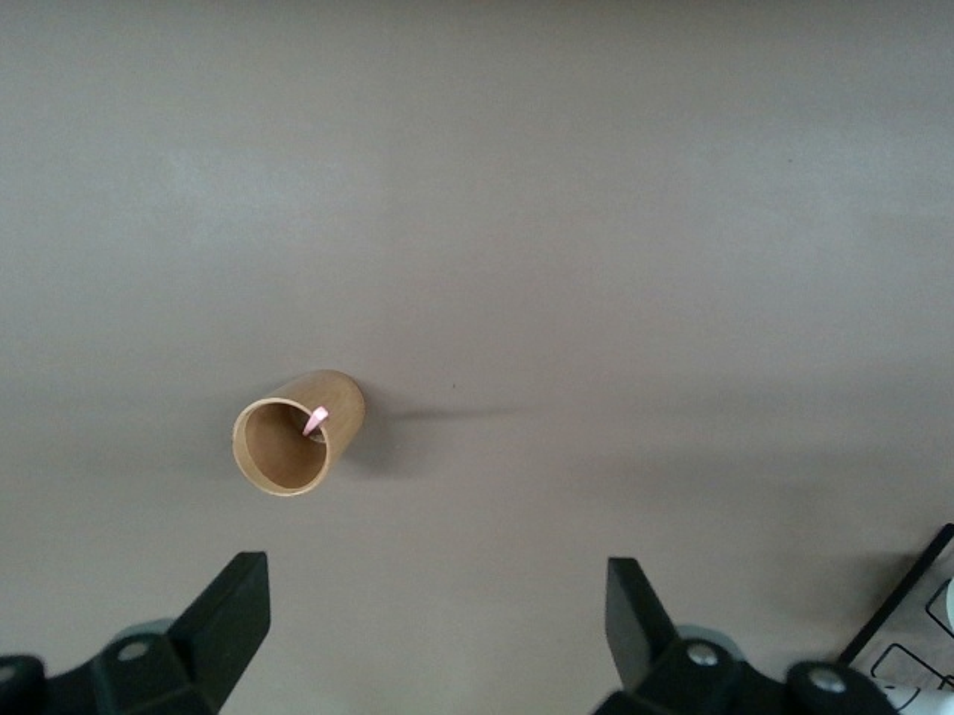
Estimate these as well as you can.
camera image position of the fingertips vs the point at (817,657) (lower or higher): Higher.
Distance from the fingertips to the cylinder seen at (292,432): 16.3in.
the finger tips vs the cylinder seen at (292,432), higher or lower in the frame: Lower.
